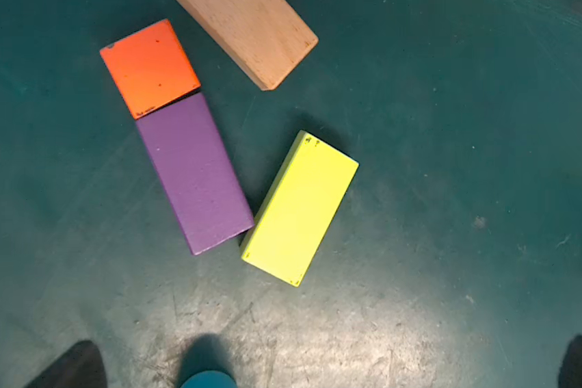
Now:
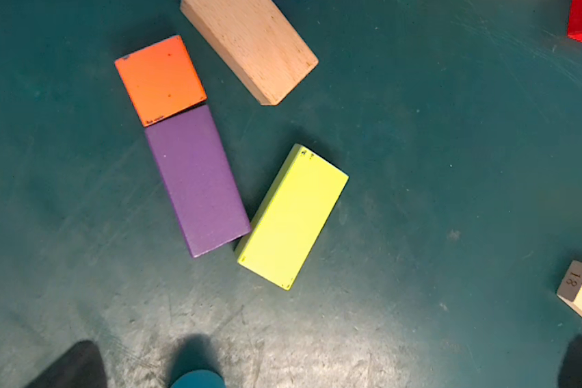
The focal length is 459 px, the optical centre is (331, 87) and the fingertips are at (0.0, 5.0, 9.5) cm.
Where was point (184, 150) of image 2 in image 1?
[179, 142]
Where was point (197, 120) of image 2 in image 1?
[191, 110]
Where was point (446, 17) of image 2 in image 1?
out of view
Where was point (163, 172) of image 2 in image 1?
[157, 166]
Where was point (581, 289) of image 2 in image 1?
out of view
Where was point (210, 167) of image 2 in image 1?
[208, 160]
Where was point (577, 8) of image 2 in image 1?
out of view
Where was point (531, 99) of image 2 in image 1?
[562, 71]
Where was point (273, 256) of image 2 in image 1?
[280, 251]
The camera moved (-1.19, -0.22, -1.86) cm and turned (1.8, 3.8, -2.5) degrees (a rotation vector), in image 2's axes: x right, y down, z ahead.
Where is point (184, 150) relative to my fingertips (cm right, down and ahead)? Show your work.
Match in image 1: (179, 142)
Lens distortion: small
Without the rotation = (179, 142) rotated by (-1.8, -3.8, 2.5) degrees = (141, 151)
Shift in x = 141 − 184 = -43 px
Pixels from centre = 141 − 331 = -190 px
Depth = (focal length × move right − pixels from centre × move ahead) ÷ shift = (459 × (-1.19) − (-190) × (-1.86)) ÷ (-43) = (-546.21 − 353.4) ÷ (-43) = -899.61 ÷ (-43) = 20.9 cm
Right of the camera ≈ -6.7 cm
Down from the camera ≈ 2.6 cm
From the fingertips = (right, down, depth) − fingertips = (-6.7, 2.6, 20.9) − (0.0, 5.0, 9.5) = (-6.7, -2.4, 11.4) cm
Is that point where the fingertips would close? no
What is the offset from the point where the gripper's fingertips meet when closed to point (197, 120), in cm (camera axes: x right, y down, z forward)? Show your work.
Match in image 1: (191, 110)
Lens distortion: small
Without the rotation = (191, 110) rotated by (-1.8, -3.8, 2.5) degrees = (155, 118)
Shift in x = 155 − 197 = -42 px
Pixels from centre = 155 − 331 = -176 px
Depth = (focal length × move right − pixels from centre × move ahead) ÷ shift = (459 × (-1.19) − (-176) × (-1.86)) ÷ (-42) = (-546.21 − 327.36) ÷ (-42) = -873.57 ÷ (-42) = 20.8 cm
Right of the camera = (x − centre x) × depth ÷ focal length = (197 − 331) × 20.8 ÷ 459 = -6.1 cm
Down from the camera = (y − centre y) × depth ÷ focal length = (120 − 87) × 20.8 ÷ 459 = 1.5 cm
From the fingertips = (right, down, depth) − fingertips = (-6.1, 1.5, 20.8) − (0.0, 5.0, 9.5) = (-6.1, -3.5, 11.3) cm
Is that point where the fingertips would close? no
